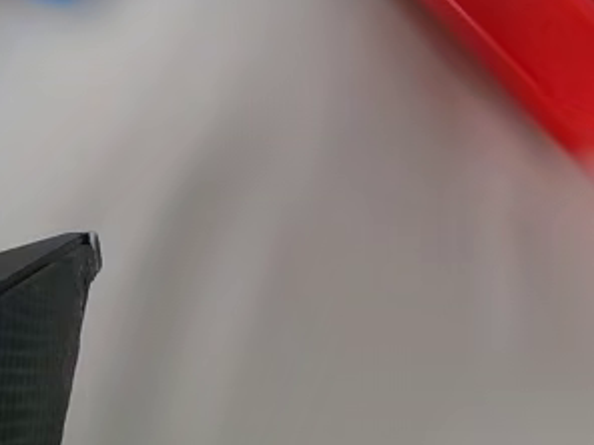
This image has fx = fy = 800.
Which lies at a shorter distance from the camera: the surface at (233, 433) or the surface at (464, 209)?
A) the surface at (464, 209)
B) the surface at (233, 433)

B

What's the z-distance of the surface at (191, 189) from the camera?
A) 19.5 cm
B) 41.5 cm

A

Can you tell if the surface at (221, 263) is more than 10 cm away from the camera?
A) No
B) Yes

B

how far between the surface at (207, 173) and the surface at (221, 263)
A) 4.7 cm
B) 1.5 cm
C) 2.6 cm

C

